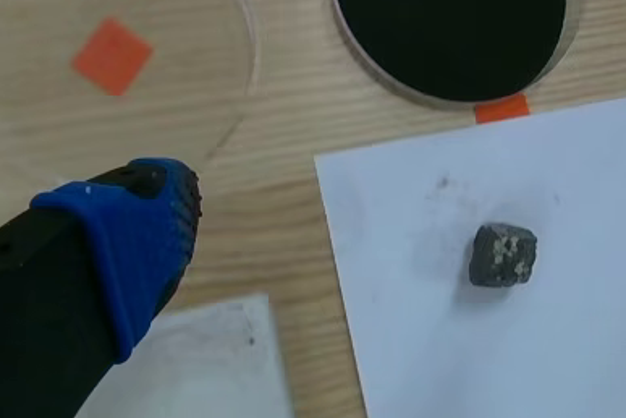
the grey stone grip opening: 0.020 meters
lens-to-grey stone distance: 0.194 meters
